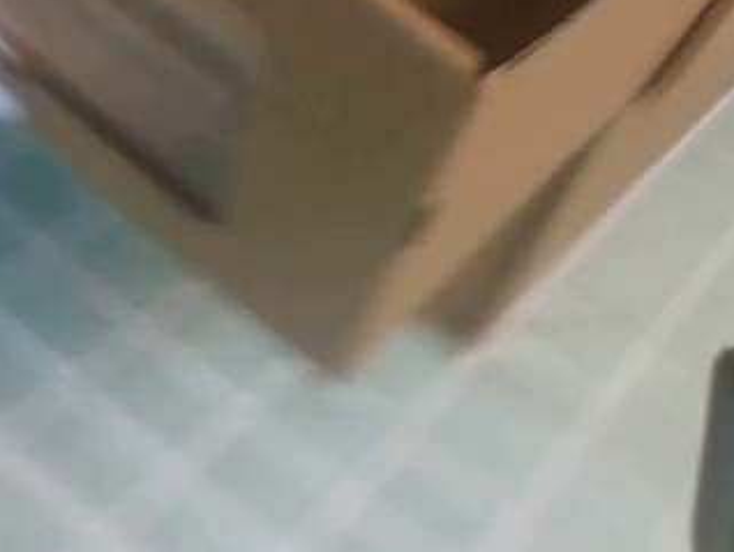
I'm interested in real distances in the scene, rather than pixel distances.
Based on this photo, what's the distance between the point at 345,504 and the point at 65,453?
0.103 meters.
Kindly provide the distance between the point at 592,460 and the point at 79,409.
0.206 meters.
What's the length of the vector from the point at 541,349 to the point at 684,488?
0.079 meters.
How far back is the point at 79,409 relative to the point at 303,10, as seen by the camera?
0.204 meters.
